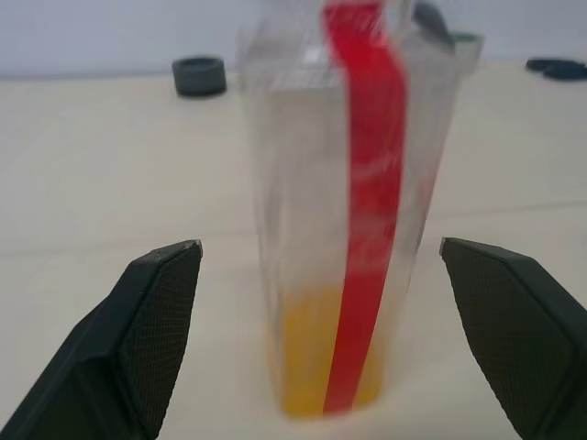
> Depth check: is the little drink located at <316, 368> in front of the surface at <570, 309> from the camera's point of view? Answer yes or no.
No
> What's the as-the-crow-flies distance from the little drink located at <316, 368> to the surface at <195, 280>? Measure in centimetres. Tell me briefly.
distance from the little drink located at <316, 368> to the surface at <195, 280> is roughly 5.6 cm
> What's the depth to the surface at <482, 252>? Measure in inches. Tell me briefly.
The camera sees the surface at <482, 252> at a depth of 3.3 in.
